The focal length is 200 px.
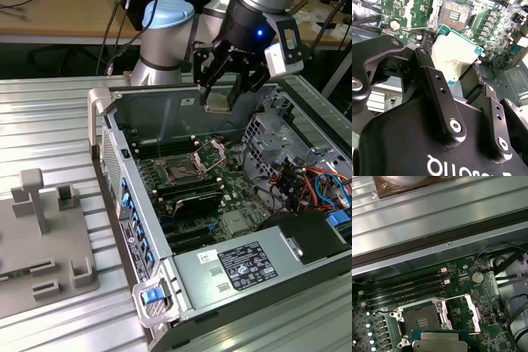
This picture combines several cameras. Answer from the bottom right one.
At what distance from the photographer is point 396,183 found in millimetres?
376

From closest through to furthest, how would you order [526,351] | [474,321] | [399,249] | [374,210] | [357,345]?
[399,249] → [474,321] → [357,345] → [526,351] → [374,210]

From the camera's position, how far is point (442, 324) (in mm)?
328

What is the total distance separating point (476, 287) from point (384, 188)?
0.259m

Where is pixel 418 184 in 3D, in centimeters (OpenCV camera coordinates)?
(-4.3, -15.6, 38.6)

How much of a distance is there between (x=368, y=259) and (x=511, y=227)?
15.0 centimetres

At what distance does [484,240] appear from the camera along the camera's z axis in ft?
0.698

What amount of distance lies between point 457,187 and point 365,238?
0.677 ft

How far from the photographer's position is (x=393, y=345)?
322mm

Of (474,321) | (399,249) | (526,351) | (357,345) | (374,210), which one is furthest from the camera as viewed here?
(374,210)

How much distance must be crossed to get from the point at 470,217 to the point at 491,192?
0.214 feet

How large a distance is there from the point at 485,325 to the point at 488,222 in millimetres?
198

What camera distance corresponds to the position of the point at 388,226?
375 mm

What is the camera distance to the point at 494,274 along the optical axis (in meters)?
0.363

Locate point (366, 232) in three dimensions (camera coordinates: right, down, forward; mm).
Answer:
(-143, -62, 371)

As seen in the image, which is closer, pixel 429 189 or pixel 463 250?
pixel 463 250

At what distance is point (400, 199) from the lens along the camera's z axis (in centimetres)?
38.7

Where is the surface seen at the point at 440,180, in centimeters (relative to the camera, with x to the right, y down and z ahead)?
(-0.1, -16.2, 39.0)

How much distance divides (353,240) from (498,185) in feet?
0.990

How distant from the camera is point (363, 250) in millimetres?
364

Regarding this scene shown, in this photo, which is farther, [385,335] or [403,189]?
[403,189]

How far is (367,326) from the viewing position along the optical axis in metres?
0.320
